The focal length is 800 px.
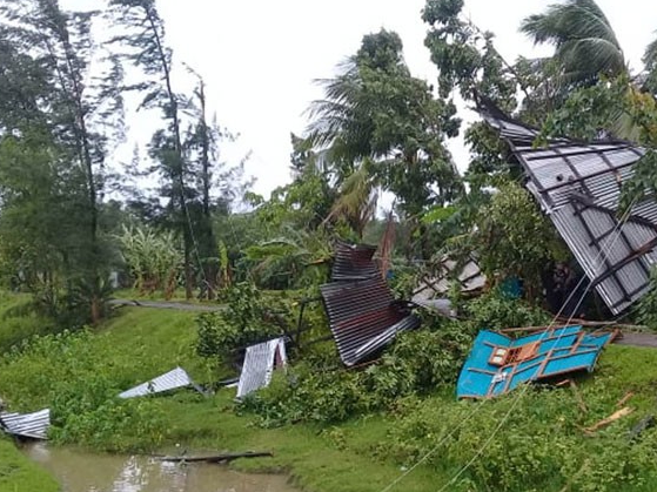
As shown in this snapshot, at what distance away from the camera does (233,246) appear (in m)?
28.6

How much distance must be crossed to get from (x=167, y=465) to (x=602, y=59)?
42.0 feet

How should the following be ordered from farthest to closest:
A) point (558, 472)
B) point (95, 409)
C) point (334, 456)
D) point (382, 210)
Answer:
point (382, 210), point (95, 409), point (334, 456), point (558, 472)

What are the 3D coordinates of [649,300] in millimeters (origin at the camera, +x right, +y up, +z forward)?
(4003, -673, 9649)

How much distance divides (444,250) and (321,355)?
13.2 ft

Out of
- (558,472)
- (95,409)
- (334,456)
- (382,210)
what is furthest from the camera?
(382,210)

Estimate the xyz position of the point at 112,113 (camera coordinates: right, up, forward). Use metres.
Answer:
(-6.54, 4.03, 25.05)

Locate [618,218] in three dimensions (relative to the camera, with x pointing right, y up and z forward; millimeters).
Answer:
(4554, 429, 12199)

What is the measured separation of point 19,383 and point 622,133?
46.5 ft

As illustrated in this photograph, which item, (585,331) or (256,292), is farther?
(256,292)

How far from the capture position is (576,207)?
1306cm

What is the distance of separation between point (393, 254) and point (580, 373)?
10644mm

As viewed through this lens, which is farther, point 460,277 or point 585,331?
point 460,277

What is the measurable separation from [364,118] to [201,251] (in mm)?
8352

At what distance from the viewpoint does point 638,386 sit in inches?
381

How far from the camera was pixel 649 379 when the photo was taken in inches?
383

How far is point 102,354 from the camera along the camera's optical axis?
17.5 m

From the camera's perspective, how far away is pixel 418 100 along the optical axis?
1850 cm

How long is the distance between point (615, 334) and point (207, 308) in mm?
13741

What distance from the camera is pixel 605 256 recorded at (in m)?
12.7

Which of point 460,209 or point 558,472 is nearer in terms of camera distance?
point 558,472

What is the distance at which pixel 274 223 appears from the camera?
21.9 meters

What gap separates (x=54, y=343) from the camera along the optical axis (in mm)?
18389
